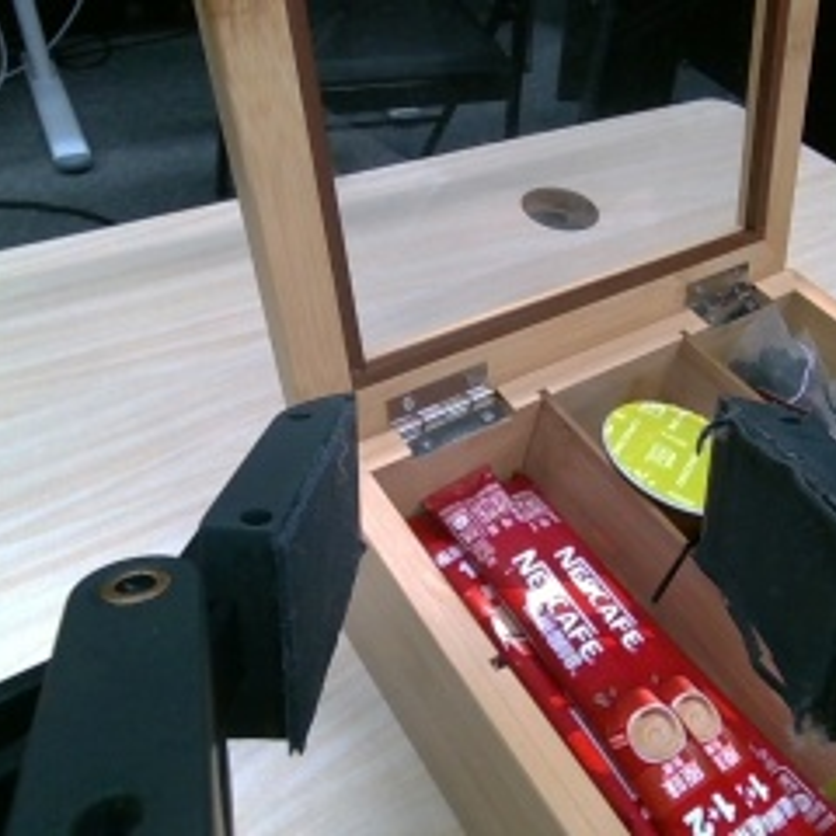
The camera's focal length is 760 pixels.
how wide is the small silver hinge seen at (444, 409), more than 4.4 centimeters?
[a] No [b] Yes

a

